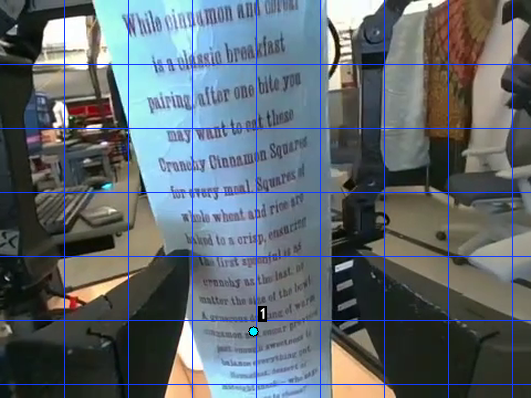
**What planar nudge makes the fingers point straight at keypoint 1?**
left 5 millimetres / down 28 millimetres

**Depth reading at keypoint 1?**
roughly 123 millimetres

